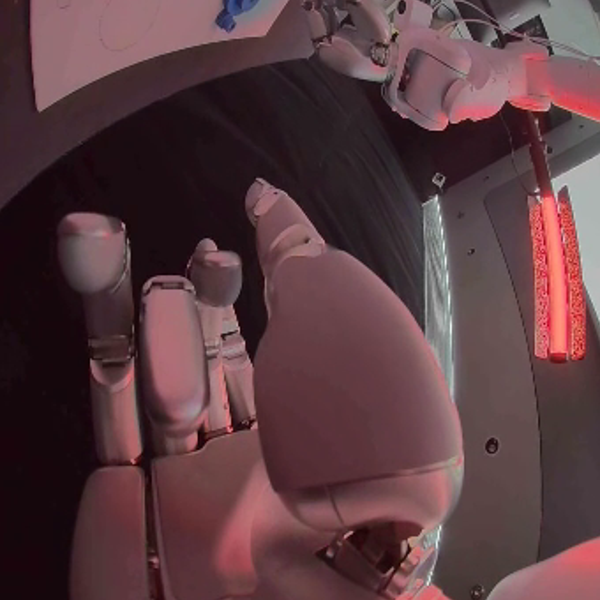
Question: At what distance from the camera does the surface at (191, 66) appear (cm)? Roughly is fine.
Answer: 26

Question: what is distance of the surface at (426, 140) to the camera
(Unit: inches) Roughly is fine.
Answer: 98

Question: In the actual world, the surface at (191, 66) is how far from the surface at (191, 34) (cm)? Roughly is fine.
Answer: 7

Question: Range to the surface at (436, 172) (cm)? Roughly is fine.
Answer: 268

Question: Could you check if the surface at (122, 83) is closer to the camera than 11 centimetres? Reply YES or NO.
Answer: NO

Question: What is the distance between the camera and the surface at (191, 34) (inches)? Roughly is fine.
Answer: 8

